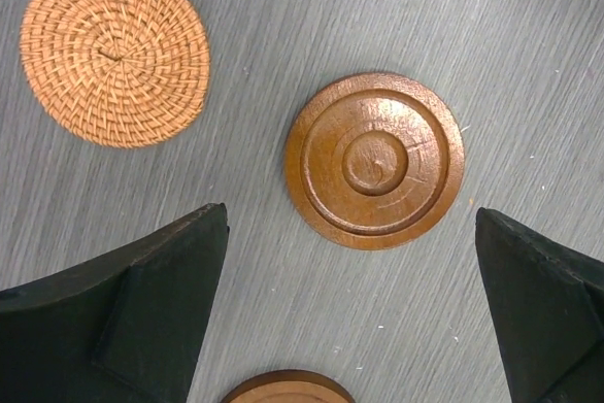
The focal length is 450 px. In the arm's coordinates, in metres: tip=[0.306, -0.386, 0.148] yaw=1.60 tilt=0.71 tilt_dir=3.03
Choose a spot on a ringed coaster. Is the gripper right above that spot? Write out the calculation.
Ringed coaster: at (374, 146)
Where the gripper would land: (329, 156)
Error right in the picture ≈ 0.028 m
Error up in the picture ≈ 0.006 m
Picture right, in the arm's axes = (cos(yaw), sin(yaw)) = (cos(1.60), sin(1.60)) = (-0.029, 1.000)
Picture up, in the arm's axes = (-sin(yaw), cos(yaw)) = (-1.000, -0.029)
Move = error right × picture right + error up × picture up = 0.028 × (-0.029, 1.000) + 0.006 × (-1.000, -0.029) = (-0.007, 0.028) m
New position = tip + move = (0.306, -0.386) + (-0.007, 0.028) = (0.299, -0.358) m
Length of the move = √((-0.007)² + 0.028²) = 0.029 m
Lined up (within 0.02 m)? 0.029 ≥ 0.02, so no
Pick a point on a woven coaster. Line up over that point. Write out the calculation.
Woven coaster: at (112, 33)
Where the gripper would land: (329, 156)
Error right in the picture ≈ -0.115 m
Error up in the picture ≈ 0.070 m
Picture right, in the arm's axes = (cos(yaw), sin(yaw)) = (cos(1.60), sin(1.60)) = (-0.029, 1.000)
Picture up, in the arm's axes = (-sin(yaw), cos(yaw)) = (-1.000, -0.029)
Move = error right × picture right + error up × picture up = -0.115 × (-0.029, 1.000) + 0.070 × (-1.000, -0.029) = (-0.067, -0.117) m
New position = tip + move = (0.306, -0.386) + (-0.067, -0.117) = (0.239, -0.503) m
Length of the move = √((-0.067)² + (-0.117)²) = 0.135 m
Lined up to begin with (within 0.02 m)? 0.135 ≥ 0.02, so no
